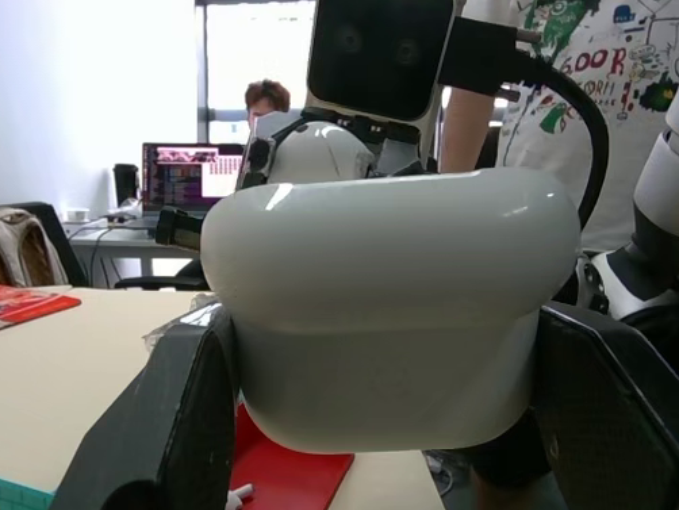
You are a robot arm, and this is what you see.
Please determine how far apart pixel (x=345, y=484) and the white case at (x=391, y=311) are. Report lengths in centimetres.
27.0 centimetres or so.
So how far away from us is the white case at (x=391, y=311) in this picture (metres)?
The depth is 0.080 metres.
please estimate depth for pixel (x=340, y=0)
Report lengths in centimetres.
It's about 17.2 centimetres away.
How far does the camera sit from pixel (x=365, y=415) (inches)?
Approximately 3.6 inches.
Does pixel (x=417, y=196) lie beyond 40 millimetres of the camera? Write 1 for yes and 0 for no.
1
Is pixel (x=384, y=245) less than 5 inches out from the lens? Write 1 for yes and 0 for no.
1
